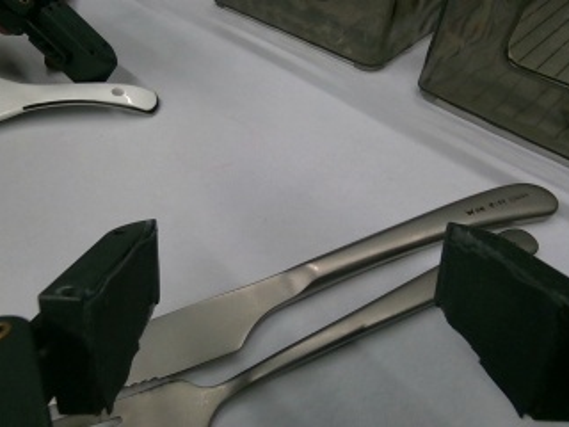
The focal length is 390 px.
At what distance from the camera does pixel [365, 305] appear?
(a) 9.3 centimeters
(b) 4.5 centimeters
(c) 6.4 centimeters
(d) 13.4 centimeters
d
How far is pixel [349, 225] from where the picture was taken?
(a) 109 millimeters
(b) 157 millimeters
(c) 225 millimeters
b
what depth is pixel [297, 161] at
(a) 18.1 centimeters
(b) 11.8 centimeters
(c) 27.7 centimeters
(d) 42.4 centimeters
a
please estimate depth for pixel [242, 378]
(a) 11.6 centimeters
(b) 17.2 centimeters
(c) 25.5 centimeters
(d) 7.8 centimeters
a
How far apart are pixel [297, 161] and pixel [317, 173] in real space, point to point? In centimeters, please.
1.2 centimeters
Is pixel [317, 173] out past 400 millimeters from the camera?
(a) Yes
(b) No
b
